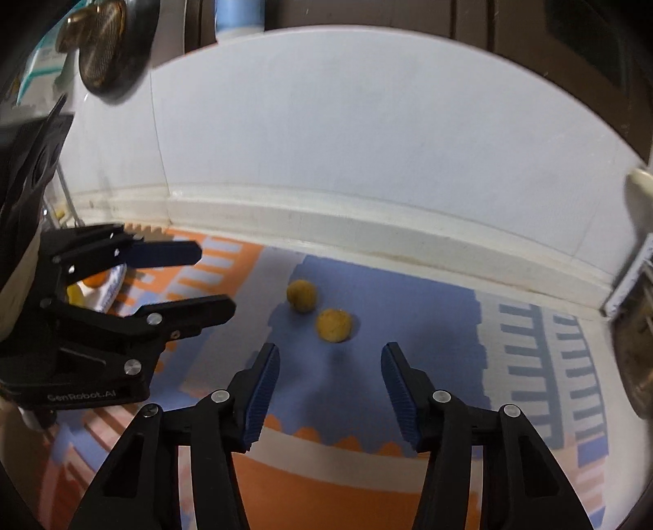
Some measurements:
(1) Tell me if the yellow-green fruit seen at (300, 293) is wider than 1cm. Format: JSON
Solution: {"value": true}
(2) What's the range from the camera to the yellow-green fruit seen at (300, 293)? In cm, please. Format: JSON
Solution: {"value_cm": 20.6}
